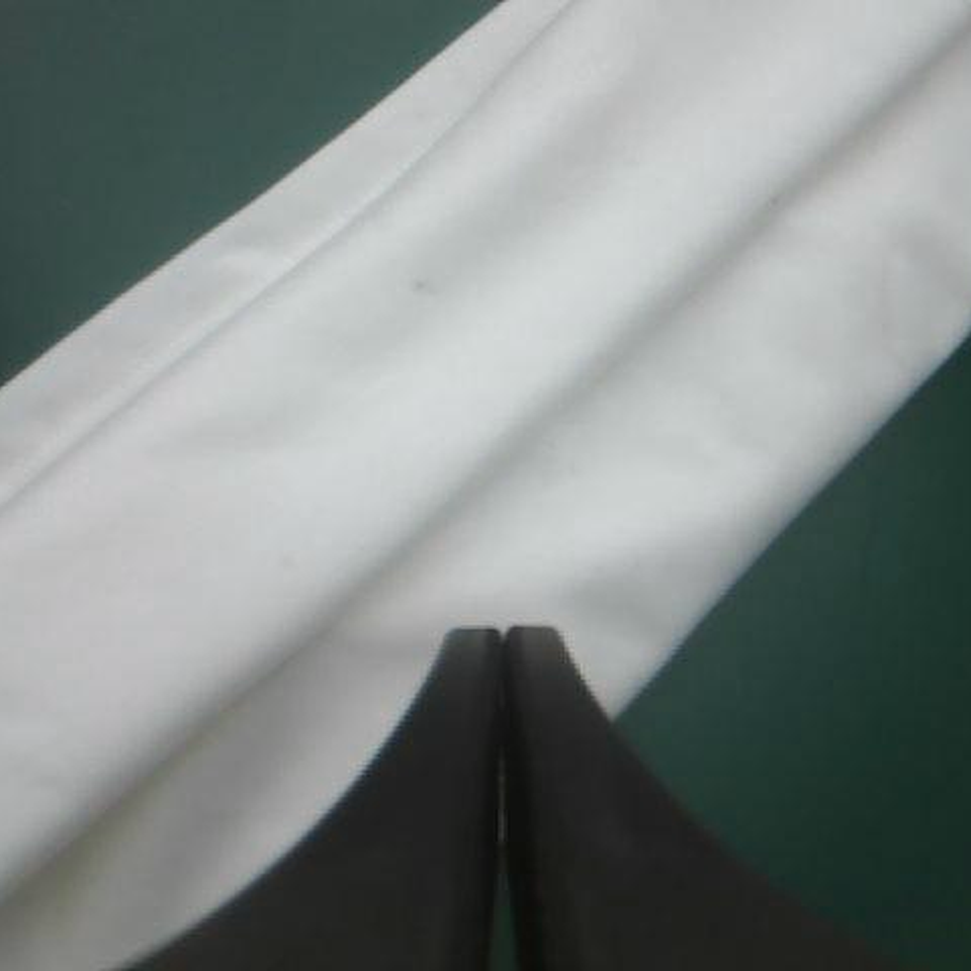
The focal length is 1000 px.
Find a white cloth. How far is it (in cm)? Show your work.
Pixel: (674, 342)
Opposite edges: (279, 184), (651, 671)
Span in the image = √((651 - 279)² + (671 - 184)²) = 613 px
Real span ≈ 13.4 cm
Depth = focal length · real span / span in the image = 1000 · 13.4 / 613 = 21.9 cm
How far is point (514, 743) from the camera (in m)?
0.096
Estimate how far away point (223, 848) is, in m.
0.196
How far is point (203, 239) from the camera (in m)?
0.217
